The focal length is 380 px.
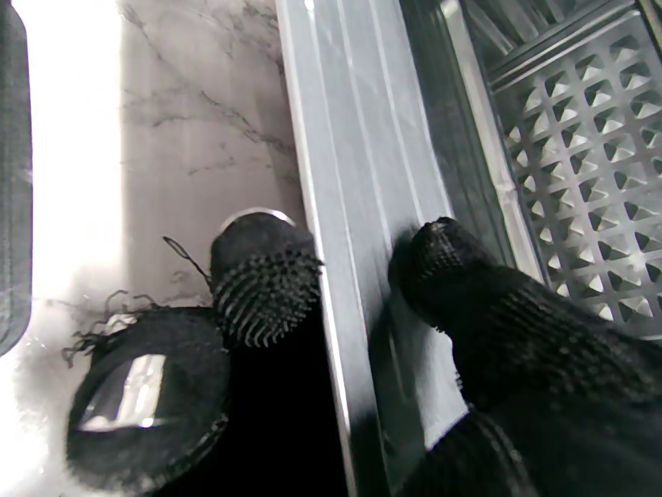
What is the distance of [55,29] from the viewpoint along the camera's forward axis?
0.135m

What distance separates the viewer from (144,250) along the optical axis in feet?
0.439

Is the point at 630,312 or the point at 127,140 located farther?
the point at 630,312

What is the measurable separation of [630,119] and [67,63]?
0.989 ft

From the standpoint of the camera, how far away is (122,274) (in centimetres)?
12.7

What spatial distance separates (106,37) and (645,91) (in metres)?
0.294

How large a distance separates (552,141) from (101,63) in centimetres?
27.7

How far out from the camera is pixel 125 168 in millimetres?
138

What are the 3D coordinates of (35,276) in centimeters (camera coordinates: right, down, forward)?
(-8.4, 0.8, 11.1)

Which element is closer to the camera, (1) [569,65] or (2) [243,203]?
(2) [243,203]

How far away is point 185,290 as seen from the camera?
139 millimetres

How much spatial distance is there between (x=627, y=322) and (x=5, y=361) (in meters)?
0.317

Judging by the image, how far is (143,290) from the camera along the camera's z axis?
130mm

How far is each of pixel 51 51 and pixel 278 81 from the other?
103 mm

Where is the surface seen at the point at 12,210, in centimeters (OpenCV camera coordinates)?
(-7.6, -0.9, 9.4)

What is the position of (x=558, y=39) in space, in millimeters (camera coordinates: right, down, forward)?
(162, -148, 260)

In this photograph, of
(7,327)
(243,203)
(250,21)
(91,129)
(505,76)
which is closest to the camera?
(7,327)

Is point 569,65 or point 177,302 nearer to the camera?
point 177,302

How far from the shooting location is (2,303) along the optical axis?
8.3 centimetres

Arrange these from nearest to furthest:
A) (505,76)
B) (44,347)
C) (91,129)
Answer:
(44,347) → (91,129) → (505,76)

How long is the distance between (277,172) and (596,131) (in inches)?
8.67

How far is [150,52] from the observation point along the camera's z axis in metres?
0.158

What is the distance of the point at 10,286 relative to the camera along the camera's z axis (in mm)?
88
